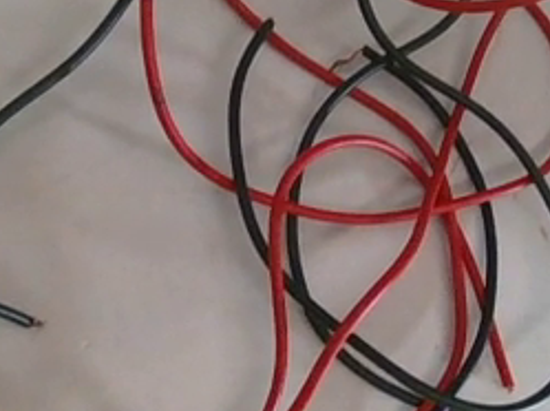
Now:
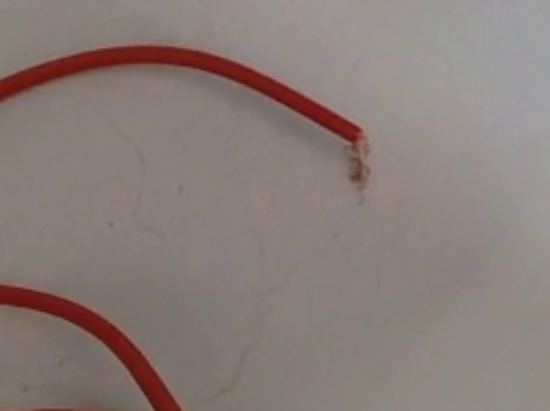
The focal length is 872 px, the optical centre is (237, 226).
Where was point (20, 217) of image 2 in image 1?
out of view
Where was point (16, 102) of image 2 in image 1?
out of view
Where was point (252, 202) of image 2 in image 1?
out of view
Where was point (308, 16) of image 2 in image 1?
out of view
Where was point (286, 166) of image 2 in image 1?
out of view
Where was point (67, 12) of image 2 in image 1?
out of view
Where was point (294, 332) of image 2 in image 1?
out of view
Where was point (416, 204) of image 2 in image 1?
out of view
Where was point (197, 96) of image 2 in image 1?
out of view
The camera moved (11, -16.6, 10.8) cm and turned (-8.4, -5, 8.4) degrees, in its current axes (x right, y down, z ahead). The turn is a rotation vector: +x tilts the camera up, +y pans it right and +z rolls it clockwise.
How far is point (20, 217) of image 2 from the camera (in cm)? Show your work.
Match in image 1: out of view, so can't triangulate
Depth ≈ 15.1 cm
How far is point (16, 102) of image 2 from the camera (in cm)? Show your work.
Match in image 1: out of view, so can't triangulate
Depth ≈ 15.3 cm
